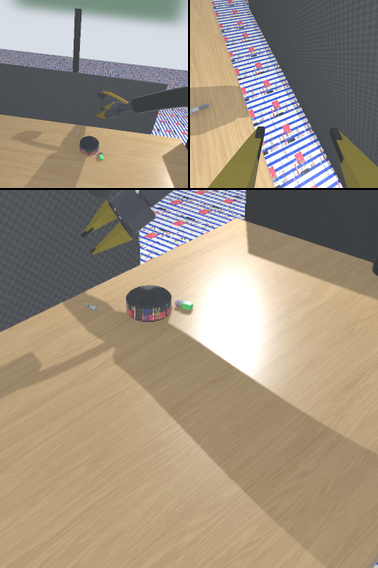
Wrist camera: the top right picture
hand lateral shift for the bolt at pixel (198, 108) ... left: 13.6 cm
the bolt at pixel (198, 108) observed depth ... 17.0 cm
